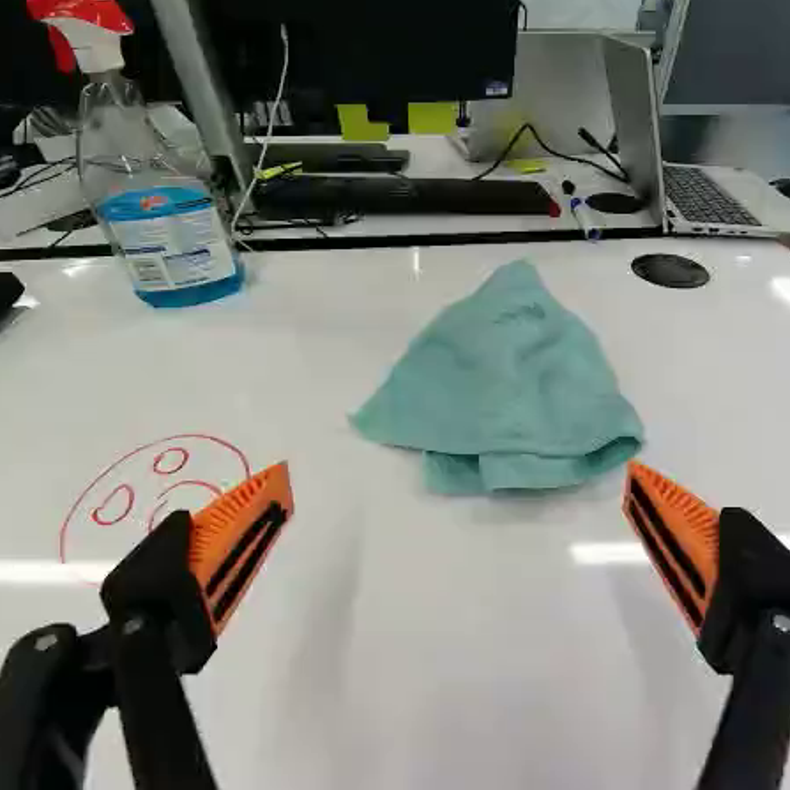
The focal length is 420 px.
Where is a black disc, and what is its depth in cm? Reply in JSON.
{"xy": [667, 269], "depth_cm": 52.4}
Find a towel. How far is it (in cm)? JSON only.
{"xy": [504, 393], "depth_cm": 30.6}
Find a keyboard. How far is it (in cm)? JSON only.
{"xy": [702, 202], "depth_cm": 64.9}
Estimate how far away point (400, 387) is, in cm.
34.5
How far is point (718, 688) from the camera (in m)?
0.199
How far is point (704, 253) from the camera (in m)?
0.559
